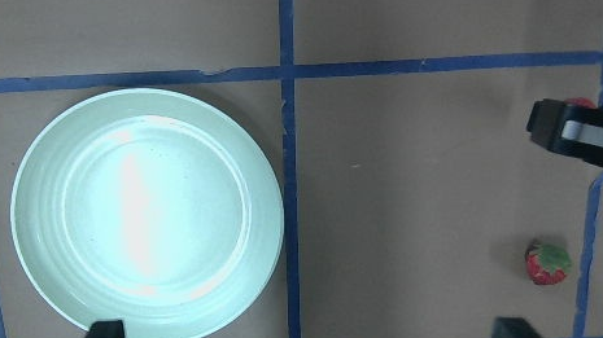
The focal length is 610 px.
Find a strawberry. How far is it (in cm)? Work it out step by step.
Pixel: (547, 260)
Opposite edges: (548, 245), (548, 284)
Size in the image = 284 − 245 = 39 px
Real size ≈ 3.0 cm
Distance from the camera = focal length × real size / size in the image = 610 × 3.0 / 39 = 46.9 cm
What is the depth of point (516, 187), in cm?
47.2
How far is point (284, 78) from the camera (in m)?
0.444
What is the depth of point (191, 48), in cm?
43.6
